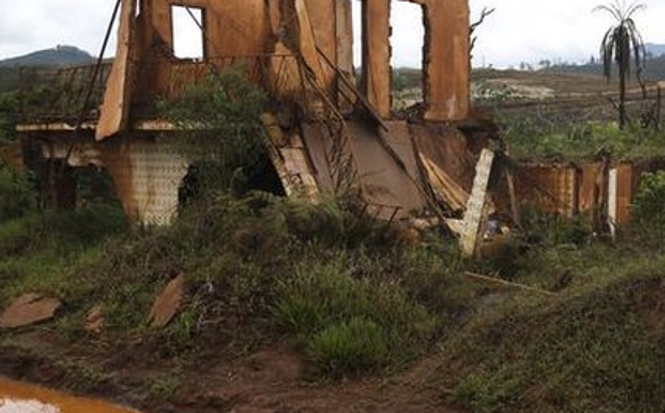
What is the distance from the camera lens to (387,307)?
8.71m

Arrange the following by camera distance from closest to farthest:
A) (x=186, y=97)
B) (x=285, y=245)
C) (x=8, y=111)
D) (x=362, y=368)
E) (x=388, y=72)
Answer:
1. (x=362, y=368)
2. (x=285, y=245)
3. (x=186, y=97)
4. (x=388, y=72)
5. (x=8, y=111)

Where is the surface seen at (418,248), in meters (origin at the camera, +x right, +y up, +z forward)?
(0.91, -0.45, 10.20)

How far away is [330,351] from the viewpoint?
8236 mm

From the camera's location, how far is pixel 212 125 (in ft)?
37.4

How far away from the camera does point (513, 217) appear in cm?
1199

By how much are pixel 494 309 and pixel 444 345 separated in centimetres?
63

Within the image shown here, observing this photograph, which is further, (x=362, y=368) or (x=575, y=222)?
(x=575, y=222)

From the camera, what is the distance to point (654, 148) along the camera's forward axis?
53.7 ft

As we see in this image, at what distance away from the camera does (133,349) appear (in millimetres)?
9382

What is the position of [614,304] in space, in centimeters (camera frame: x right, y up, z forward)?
(225, -78, 747)

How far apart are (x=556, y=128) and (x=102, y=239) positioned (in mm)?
15895

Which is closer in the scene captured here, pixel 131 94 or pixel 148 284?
pixel 148 284

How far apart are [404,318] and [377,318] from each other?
0.24 m

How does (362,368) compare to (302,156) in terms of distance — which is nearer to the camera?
(362,368)

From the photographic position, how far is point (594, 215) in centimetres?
1195

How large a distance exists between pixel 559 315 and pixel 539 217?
178 inches

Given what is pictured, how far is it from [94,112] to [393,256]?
22.2ft

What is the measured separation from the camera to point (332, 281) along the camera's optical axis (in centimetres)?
901

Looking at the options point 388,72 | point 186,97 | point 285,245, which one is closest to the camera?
point 285,245

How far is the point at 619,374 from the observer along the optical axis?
6930 millimetres

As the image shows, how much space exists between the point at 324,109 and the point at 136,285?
342 centimetres

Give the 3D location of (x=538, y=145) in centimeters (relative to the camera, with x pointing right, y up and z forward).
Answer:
(386, 115, 1782)
